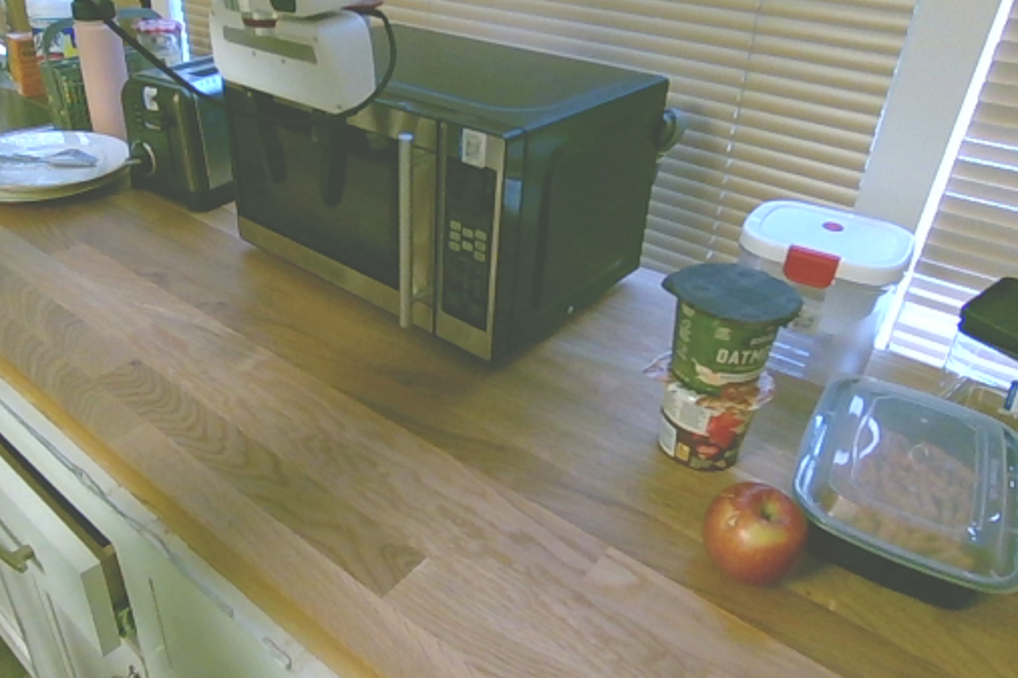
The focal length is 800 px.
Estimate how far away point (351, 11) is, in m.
0.629
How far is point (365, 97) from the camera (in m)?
0.648
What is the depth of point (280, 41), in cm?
67.3
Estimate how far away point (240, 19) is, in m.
0.701
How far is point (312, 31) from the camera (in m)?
0.616
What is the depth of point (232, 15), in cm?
70.8
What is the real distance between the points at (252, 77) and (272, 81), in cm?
3.3
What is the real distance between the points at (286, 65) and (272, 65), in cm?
2.3
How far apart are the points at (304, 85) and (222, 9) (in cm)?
12.3
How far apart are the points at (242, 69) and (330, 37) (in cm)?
15.2
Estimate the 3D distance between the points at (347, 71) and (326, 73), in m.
0.019
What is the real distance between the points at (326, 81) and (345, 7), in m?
0.059
